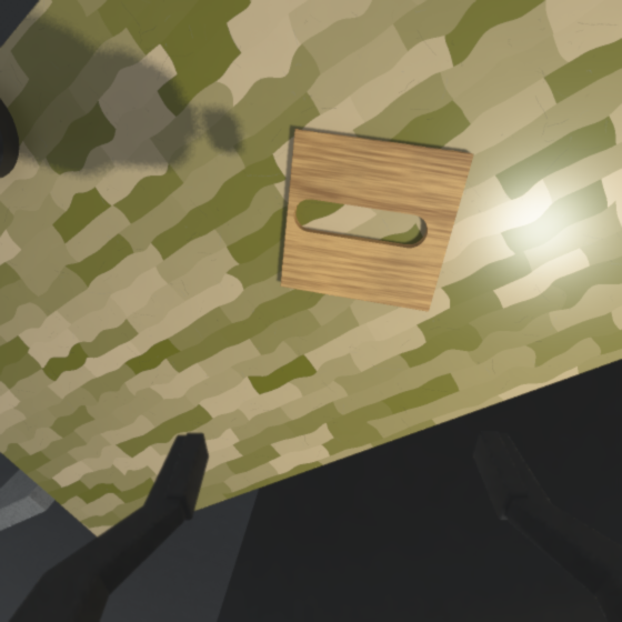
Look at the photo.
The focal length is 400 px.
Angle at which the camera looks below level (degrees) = 62
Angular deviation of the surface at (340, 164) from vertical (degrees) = 90
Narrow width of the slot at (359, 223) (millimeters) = 28
